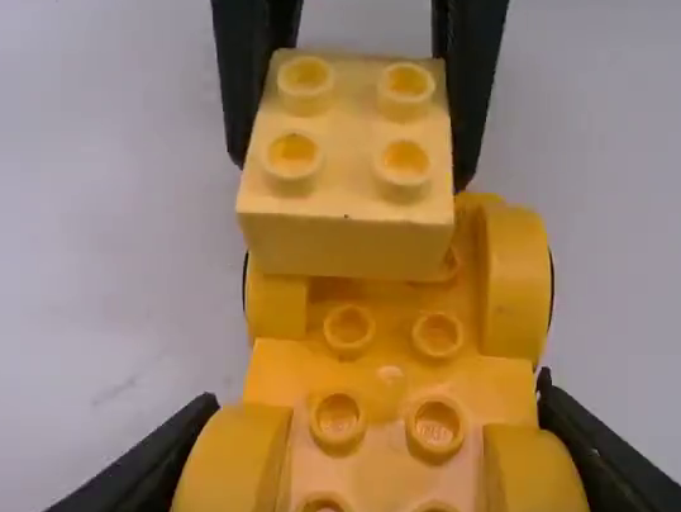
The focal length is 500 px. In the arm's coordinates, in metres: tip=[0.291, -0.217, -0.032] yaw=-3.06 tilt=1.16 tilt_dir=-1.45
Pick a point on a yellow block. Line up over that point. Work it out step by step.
Yellow block: at (346, 189)
Where the gripper would land: (377, 417)
Gap right in the image ≈ -0.002 m
Gap up in the image ≈ 0.018 m
Image right, in the arm's axes = (cos(yaw), sin(yaw)) = (cos(-3.06), sin(-3.06)) = (-0.997, -0.082)
Image up, in the arm's axes = (-sin(yaw), cos(yaw)) = (0.082, -0.997)
Move = gap right × image right + gap up × image up = -0.002 × (-0.997, -0.082) + 0.018 × (0.082, -0.997) = (0.003, -0.018) m
Target = tip + move = (0.291, -0.217) + (0.003, -0.018) = (0.294, -0.235) m
Length of the move = √(0.003² + (-0.018)²) = 0.018 m
Lined up before the move (within 0.02 m)? 0.018 < 0.02, so yes
